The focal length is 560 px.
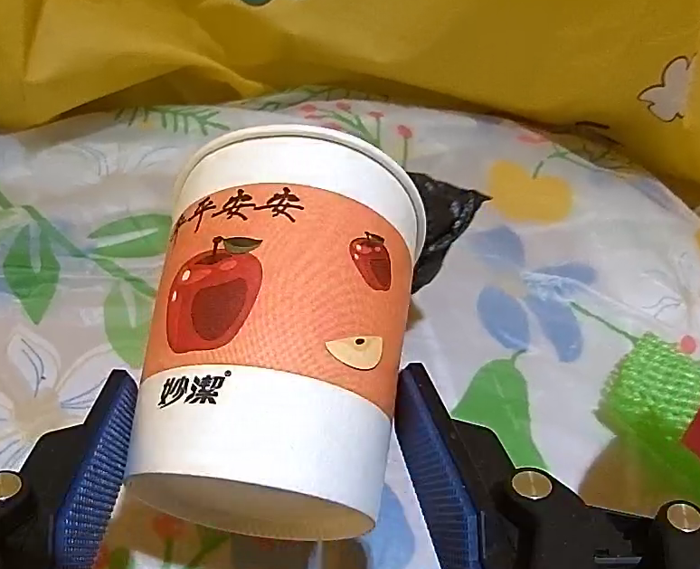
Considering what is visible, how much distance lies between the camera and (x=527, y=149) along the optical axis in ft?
1.26

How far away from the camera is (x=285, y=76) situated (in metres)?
0.36

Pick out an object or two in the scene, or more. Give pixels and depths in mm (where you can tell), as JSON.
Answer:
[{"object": "green foam net", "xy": [650, 402]}, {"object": "black plastic bag", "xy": [442, 221]}, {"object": "apple-print paper cup", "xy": [279, 320], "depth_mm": 101}]

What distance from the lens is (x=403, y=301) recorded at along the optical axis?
0.405 ft

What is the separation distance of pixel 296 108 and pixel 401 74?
7.9cm

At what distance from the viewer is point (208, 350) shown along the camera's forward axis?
0.322 feet

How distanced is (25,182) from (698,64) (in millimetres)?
469

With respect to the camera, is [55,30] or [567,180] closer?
[55,30]

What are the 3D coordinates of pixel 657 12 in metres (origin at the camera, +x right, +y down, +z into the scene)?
(0.214, -0.173, 0.294)

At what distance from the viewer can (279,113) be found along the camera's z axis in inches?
13.35

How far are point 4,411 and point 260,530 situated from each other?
0.378 feet

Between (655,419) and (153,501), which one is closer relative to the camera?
(153,501)

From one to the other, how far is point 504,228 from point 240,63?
0.686 feet

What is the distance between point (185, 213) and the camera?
4.76 inches

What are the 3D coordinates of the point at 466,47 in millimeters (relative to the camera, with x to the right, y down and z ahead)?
(82, -156, 342)

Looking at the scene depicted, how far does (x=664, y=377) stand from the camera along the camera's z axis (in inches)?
8.99

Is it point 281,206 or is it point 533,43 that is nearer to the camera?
point 281,206

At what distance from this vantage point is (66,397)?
7.06 inches
